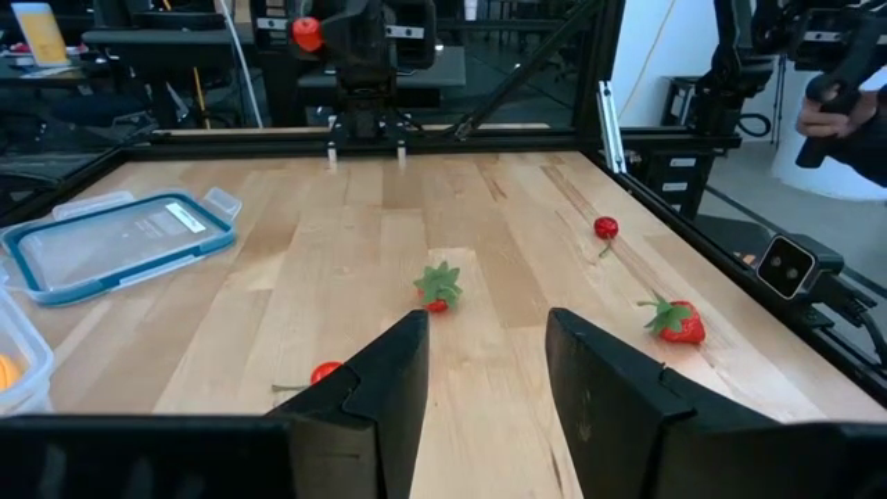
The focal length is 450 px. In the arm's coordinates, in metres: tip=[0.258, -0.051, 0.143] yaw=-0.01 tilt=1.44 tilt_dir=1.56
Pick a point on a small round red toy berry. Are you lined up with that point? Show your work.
Small round red toy berry: at (604, 223)
Spot straight below the gripper: below the picture
Offset right in the picture ~ 0.162 m
Offset up in the picture ~ 0.358 m
Picture right, in the arm's axes = (cos(yaw), sin(yaw)) = (cos(-0.01), sin(-0.01)) = (1.000, -0.010)
Picture up, in the arm's axes = (-sin(yaw), cos(yaw)) = (0.010, 1.000)
Move = offset right * picture right + offset up * picture up = 0.162 * (1.000, -0.010) + 0.358 * (0.010, 1.000) = (0.166, 0.356) m
New position = tip + move = (0.258, -0.051) + (0.166, 0.356) = (0.424, 0.305) m
Distance to move = sqrt(0.166**2 + 0.356**2) = 0.393 m
Lined up (within 0.02 m)? 0.393 >= 0.02, so no
